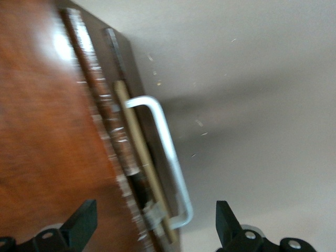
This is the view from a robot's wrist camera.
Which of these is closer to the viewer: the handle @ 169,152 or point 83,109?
It looks like point 83,109 is nearer.
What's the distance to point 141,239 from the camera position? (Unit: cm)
18.8 centimetres or so.
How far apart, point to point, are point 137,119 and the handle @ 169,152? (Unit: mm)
My estimate is 52 millimetres.
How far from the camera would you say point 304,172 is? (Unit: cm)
Looks like 41.0 centimetres.
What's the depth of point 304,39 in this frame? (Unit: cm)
Roughly 33.2 centimetres.
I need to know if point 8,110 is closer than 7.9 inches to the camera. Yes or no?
yes
